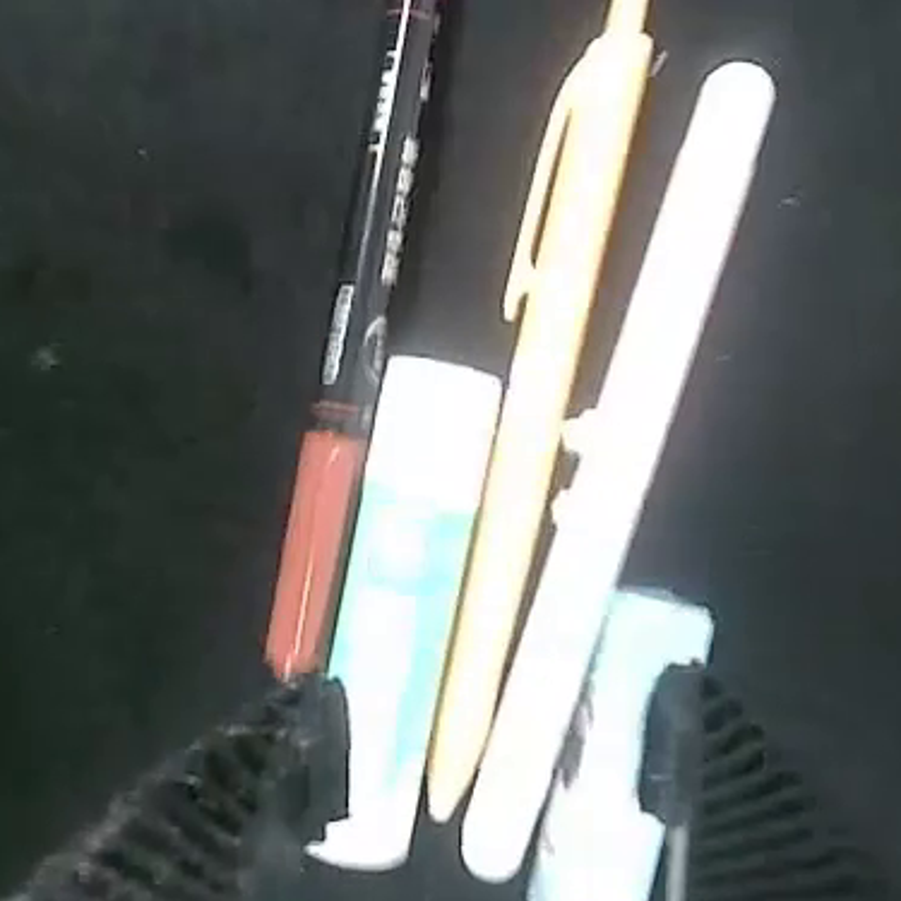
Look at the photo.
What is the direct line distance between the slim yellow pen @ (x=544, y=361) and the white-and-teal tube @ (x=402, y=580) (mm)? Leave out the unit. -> 45
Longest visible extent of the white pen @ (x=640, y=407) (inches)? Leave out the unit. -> 6.1
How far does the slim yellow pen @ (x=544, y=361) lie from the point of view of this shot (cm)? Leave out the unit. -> 18.9
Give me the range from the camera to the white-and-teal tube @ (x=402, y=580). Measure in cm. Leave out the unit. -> 18.3
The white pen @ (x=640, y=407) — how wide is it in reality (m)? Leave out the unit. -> 0.013
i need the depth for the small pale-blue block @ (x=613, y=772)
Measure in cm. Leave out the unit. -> 19.2
